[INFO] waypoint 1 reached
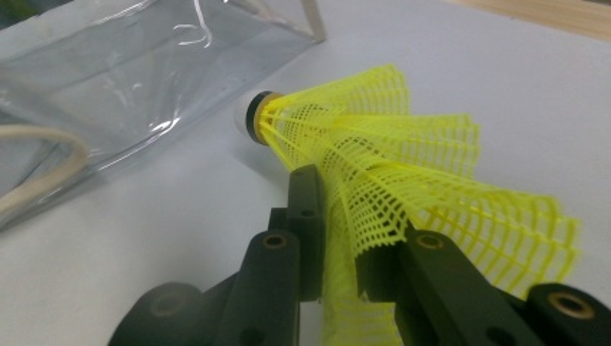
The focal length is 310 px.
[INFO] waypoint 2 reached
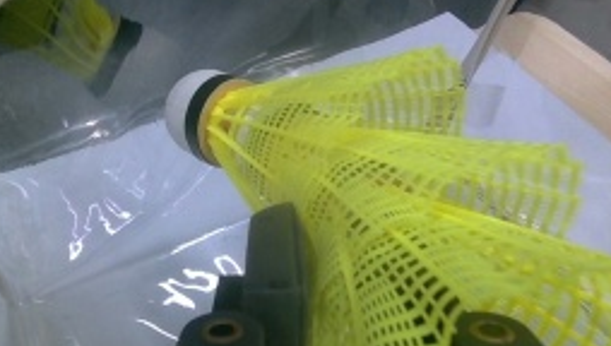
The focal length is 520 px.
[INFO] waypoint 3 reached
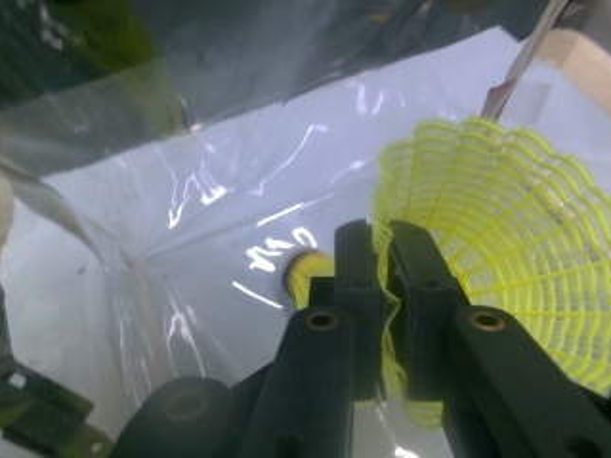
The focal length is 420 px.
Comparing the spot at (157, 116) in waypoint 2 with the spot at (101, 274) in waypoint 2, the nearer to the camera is the spot at (101, 274) in waypoint 2.
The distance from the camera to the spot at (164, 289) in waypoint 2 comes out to 0.244 m.
